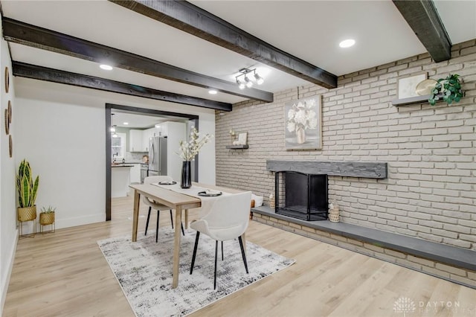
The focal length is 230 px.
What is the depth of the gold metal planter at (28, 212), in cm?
315.2
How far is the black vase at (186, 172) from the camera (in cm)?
295.9
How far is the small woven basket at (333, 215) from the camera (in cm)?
335.7
